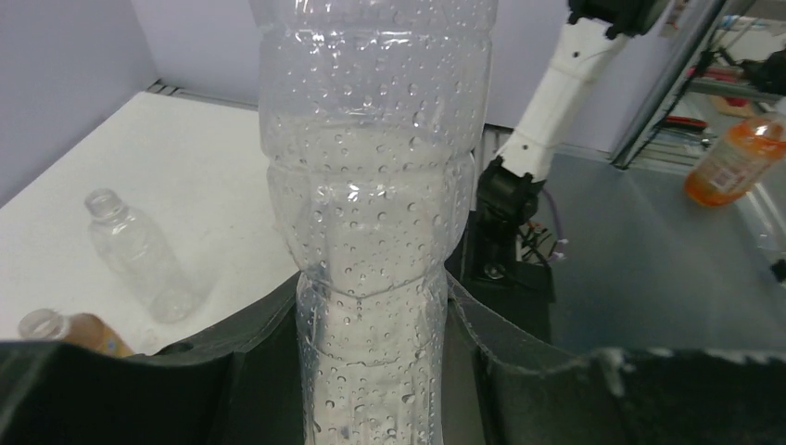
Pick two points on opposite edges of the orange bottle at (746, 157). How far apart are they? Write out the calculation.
Physical size ≈ 8.7 cm
Endpoints: (724, 134), (762, 173)
Size in the image = √((762 − 724)² + (173 − 134)²) = 54 px
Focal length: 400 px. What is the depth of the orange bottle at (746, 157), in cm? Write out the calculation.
Depth = focal length × physical size ÷ size in the image = 400 × 8.7 ÷ 54 = 64.4 cm
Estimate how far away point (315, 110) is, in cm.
9.0
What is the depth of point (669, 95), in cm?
70.0
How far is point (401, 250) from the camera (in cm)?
10.3
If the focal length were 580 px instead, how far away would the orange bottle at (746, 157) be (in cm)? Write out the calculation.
Depth = focal length × physical size ÷ size in the image = 580 × 8.7 ÷ 54 = 93.4 cm
